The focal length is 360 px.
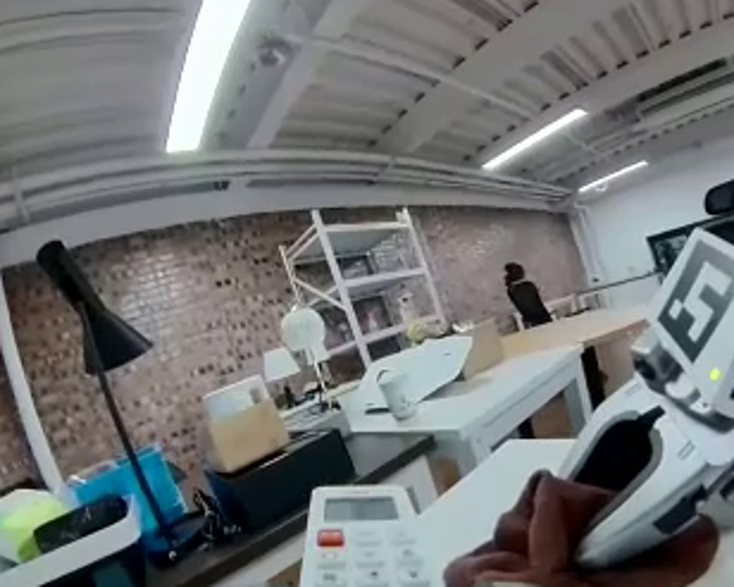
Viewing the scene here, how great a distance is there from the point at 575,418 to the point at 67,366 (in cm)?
274.3

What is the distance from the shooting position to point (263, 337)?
9.107 feet

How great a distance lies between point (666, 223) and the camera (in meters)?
5.225

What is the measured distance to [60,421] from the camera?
1.796 meters

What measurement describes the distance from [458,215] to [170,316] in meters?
3.604

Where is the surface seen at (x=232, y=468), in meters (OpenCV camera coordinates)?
(-0.205, 0.251, 0.474)

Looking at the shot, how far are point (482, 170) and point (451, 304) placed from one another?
67.19 inches

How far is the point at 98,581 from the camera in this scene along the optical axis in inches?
11.38

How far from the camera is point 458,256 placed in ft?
14.602

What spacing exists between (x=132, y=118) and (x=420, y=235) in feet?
9.609

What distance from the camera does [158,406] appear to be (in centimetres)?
216.3

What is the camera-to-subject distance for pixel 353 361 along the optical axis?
3.085 m

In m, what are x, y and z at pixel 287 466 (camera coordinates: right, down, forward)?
(-0.121, 0.249, 0.482)

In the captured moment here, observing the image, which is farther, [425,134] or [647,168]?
[647,168]

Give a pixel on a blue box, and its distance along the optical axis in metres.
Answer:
[106,483], 0.534 metres

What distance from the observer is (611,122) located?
4.635m

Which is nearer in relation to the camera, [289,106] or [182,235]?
[289,106]
